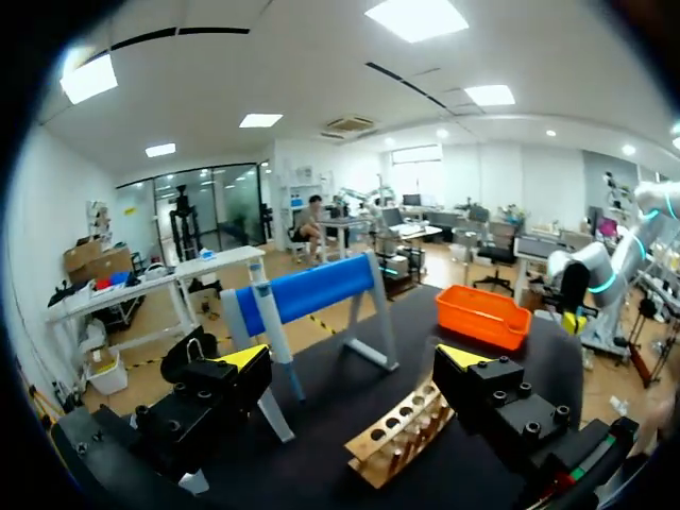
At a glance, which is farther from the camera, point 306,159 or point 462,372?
point 306,159

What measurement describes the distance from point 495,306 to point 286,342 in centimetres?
62.7

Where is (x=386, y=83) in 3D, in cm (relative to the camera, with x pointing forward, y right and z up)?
(211.5, 43.8, 228.5)

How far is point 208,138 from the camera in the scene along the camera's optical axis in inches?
125.33

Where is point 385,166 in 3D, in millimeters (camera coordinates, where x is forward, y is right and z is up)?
(6149, 1000, 2935)

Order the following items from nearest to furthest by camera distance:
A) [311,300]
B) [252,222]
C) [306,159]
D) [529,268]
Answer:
[311,300] < [529,268] < [306,159] < [252,222]

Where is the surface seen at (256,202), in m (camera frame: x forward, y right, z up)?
(5.439, -2.498, 1.680)

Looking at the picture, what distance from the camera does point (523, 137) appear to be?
3.04 metres

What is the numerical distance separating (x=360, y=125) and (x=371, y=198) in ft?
5.78

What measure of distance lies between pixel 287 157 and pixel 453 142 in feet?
12.85

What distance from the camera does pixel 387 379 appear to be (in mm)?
455

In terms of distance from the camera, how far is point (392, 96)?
249.5 centimetres

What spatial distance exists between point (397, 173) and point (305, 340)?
5681 millimetres

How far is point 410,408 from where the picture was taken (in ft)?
0.95

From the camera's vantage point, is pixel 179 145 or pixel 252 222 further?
pixel 252 222

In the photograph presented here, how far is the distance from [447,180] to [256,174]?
492.0 centimetres

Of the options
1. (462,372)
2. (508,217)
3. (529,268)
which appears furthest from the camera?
(508,217)

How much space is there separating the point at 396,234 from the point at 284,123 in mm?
3063

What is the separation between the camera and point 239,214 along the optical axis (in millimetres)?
5210

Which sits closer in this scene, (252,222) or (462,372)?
(462,372)

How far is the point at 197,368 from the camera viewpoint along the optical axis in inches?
2.56

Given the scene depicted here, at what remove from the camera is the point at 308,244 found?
4.27m

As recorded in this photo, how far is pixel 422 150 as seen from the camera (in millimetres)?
5300
